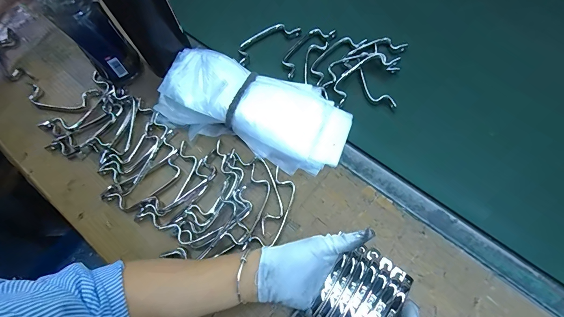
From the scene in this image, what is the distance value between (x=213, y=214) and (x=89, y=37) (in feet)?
0.995

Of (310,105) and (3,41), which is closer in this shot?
(310,105)

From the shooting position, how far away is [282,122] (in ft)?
1.502

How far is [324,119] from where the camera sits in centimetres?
46.5

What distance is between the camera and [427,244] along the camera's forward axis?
415 mm

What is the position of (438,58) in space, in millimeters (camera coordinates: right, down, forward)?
(441, -281, 877)

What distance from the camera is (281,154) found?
1.505ft

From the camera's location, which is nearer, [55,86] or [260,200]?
[260,200]

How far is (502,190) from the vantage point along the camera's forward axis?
875 mm

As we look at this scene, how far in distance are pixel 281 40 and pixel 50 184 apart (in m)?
0.442

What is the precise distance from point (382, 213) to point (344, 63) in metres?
0.251

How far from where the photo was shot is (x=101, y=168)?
468 mm

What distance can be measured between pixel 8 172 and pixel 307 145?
0.760 meters

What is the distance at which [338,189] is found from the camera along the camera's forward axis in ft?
1.482

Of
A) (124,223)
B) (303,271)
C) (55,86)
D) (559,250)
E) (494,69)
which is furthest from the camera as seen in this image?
(494,69)

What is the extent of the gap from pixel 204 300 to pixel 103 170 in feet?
0.857

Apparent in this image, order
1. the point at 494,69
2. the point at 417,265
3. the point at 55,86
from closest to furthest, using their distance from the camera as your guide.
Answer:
the point at 417,265
the point at 55,86
the point at 494,69

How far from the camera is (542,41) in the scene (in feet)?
2.513

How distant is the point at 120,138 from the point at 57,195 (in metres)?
0.121

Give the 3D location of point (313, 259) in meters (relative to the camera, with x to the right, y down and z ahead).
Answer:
(0.036, 0.114, 0.351)

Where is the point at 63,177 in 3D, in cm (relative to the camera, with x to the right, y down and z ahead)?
(-33.8, 2.9, 48.2)

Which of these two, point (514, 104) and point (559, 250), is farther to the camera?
point (514, 104)

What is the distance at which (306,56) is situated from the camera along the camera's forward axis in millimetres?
539
